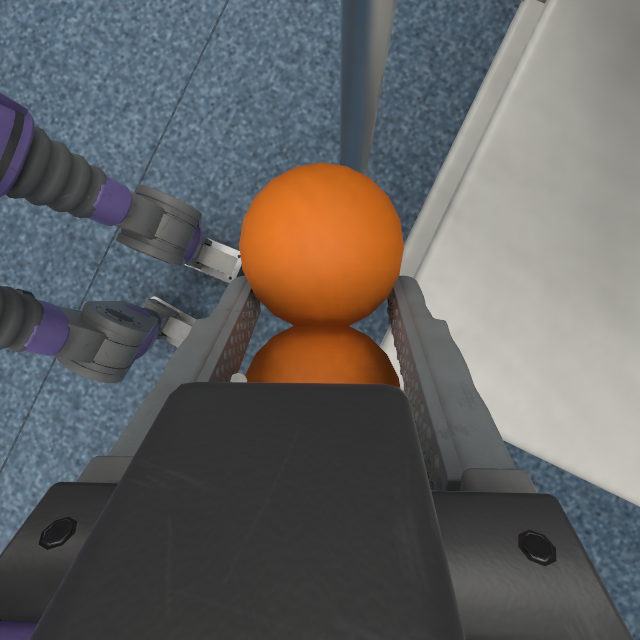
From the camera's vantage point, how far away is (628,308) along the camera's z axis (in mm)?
343

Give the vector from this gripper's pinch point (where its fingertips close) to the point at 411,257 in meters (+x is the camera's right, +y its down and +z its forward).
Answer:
(0.202, -0.128, 0.702)

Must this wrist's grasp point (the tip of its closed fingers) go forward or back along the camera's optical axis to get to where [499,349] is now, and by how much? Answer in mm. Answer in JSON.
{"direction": "forward", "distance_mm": 180}

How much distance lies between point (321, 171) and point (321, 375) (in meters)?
0.066

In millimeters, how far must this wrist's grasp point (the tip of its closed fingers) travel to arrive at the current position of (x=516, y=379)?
256

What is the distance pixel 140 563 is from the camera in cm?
3.1

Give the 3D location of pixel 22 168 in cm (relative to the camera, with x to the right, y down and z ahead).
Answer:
(-31.1, -15.9, 41.0)

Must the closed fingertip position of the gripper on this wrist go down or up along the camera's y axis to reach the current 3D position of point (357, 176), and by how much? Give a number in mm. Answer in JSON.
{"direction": "up", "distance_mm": 37}

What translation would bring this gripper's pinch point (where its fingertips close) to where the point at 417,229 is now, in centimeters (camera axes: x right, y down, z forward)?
(21.5, -19.0, 70.4)

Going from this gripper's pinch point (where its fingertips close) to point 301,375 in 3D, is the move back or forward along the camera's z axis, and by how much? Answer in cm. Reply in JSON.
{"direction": "back", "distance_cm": 4.5}

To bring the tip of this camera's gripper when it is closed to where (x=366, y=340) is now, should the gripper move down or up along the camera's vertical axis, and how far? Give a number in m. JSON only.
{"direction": "down", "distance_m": 0.018}

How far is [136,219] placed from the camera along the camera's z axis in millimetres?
531

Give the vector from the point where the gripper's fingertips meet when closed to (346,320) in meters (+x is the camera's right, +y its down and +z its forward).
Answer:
(0.008, 0.011, -0.030)

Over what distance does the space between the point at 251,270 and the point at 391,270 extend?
0.048 meters

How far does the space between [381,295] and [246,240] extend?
0.050 m

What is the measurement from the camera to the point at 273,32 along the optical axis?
39.72 inches

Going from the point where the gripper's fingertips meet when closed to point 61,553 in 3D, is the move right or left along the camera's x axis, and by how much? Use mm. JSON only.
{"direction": "left", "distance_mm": 37}

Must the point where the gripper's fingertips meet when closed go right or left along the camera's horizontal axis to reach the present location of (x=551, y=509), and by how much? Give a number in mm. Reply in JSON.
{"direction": "right", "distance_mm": 33}

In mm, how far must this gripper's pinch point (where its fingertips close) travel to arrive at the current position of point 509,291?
246

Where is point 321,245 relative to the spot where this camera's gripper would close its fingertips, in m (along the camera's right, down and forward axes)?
(-0.001, -0.012, -0.049)
